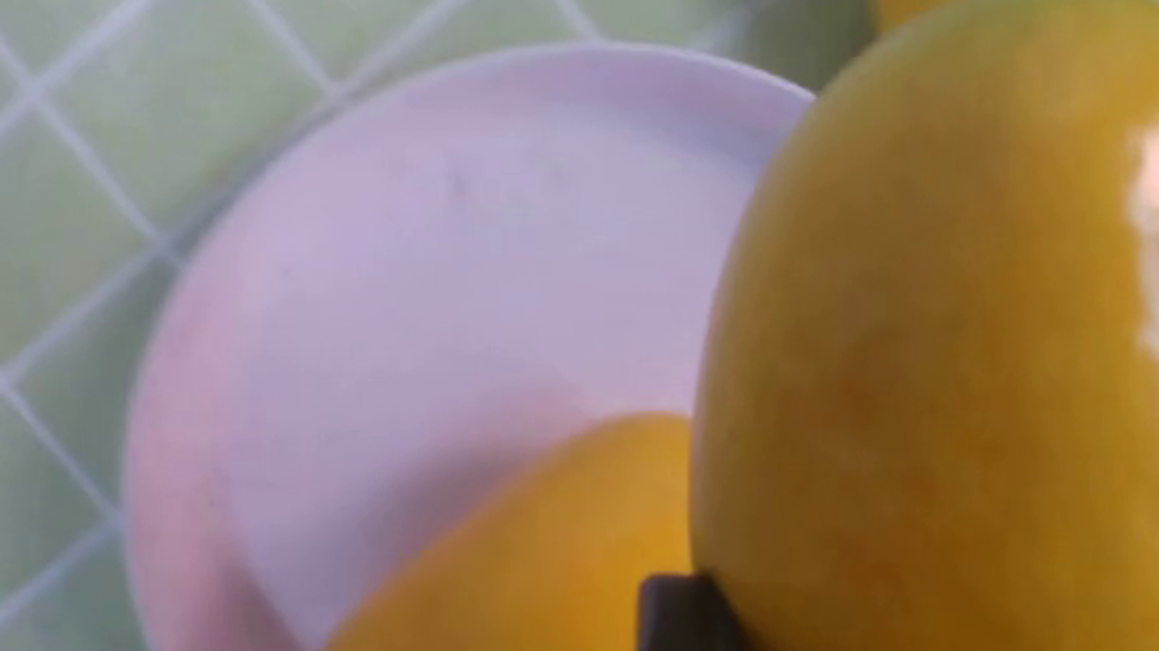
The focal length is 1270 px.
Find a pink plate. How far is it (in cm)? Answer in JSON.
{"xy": [473, 272], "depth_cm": 27.3}
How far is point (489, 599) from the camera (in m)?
0.227
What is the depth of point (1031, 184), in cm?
8.3
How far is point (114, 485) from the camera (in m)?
0.291
